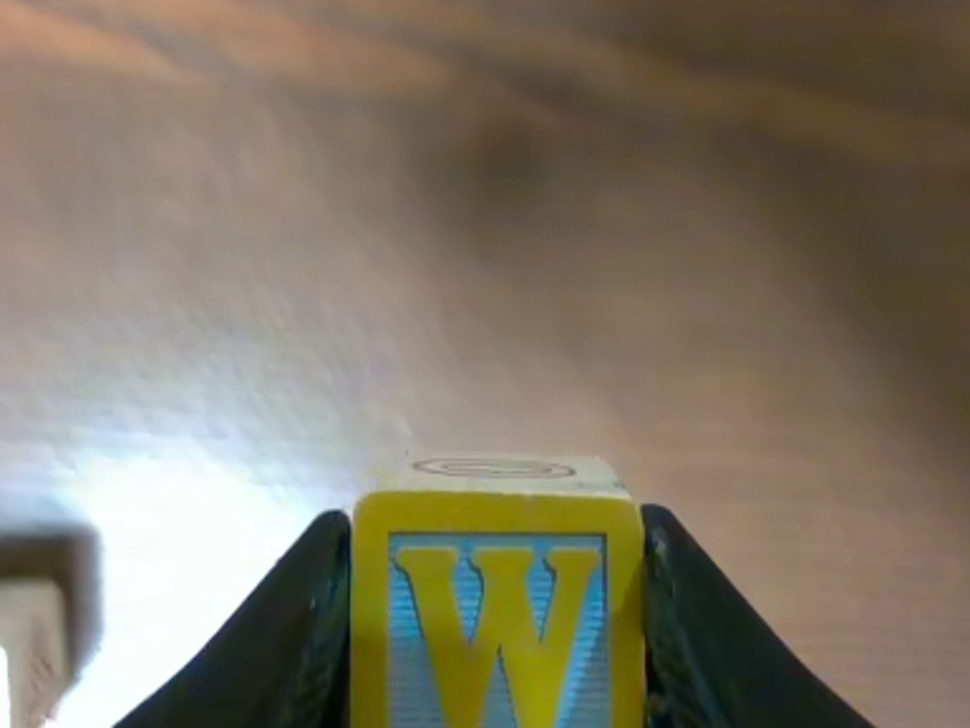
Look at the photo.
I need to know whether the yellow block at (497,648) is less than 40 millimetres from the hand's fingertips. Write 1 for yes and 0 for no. 1
